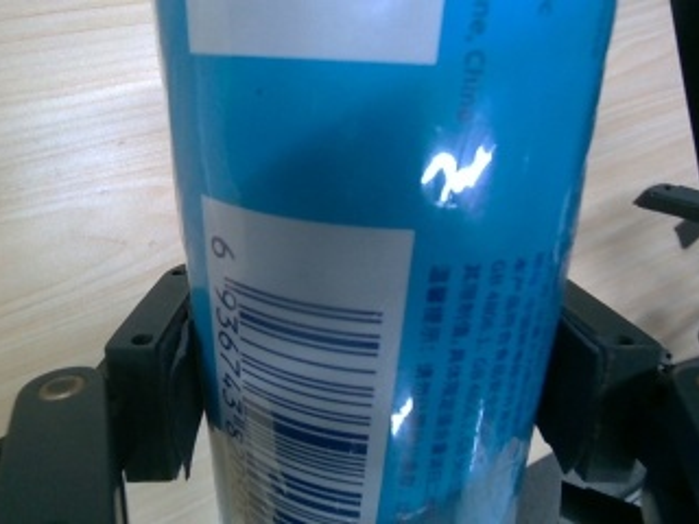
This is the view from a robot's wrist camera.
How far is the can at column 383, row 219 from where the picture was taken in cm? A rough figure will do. 5 cm
